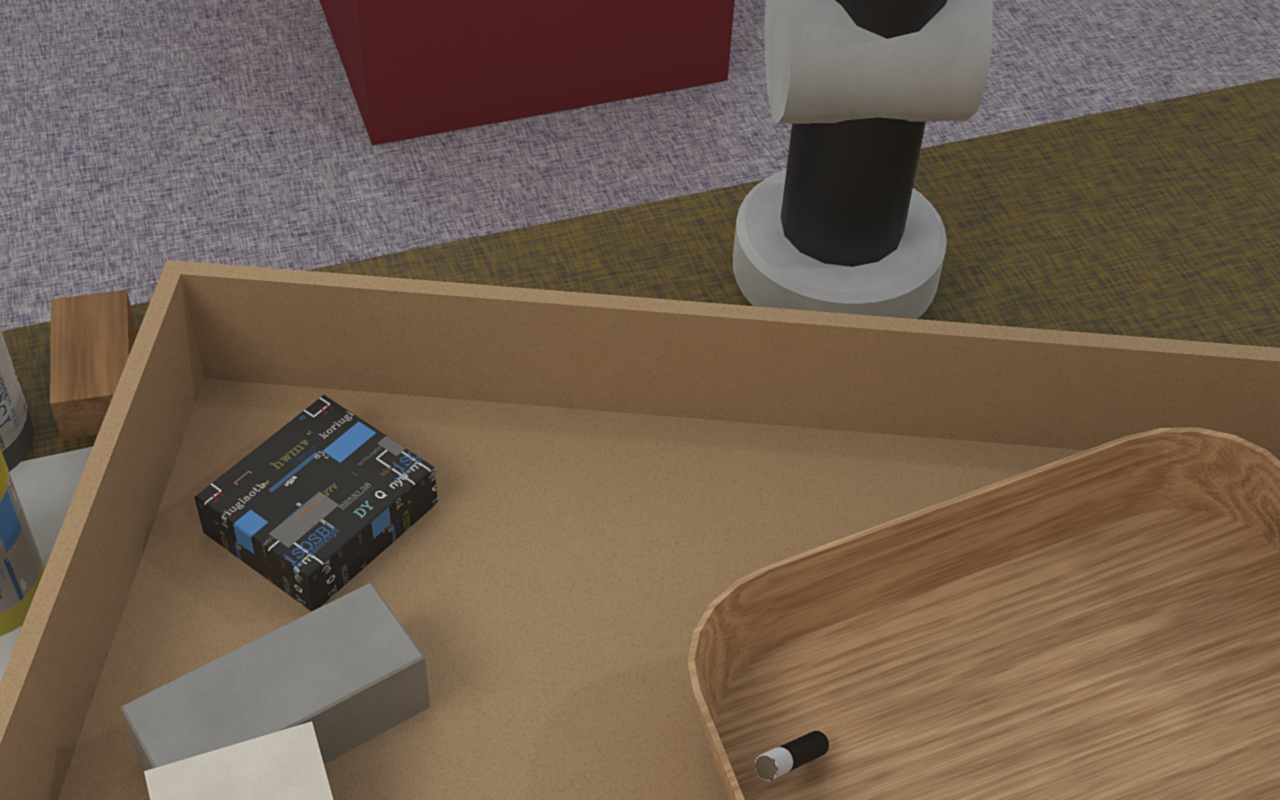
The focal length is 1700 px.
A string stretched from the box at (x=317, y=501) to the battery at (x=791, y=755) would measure 25 centimeters.
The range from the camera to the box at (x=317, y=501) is 77 centimeters.
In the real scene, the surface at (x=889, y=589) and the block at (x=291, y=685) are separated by 26 centimeters, point to point.
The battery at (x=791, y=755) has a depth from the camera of 67 centimeters.
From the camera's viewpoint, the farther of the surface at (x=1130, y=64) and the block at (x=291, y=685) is the surface at (x=1130, y=64).
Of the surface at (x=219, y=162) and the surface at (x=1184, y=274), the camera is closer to the surface at (x=1184, y=274).
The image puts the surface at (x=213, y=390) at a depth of 85 centimeters.
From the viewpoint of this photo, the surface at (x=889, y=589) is 74 centimeters away.
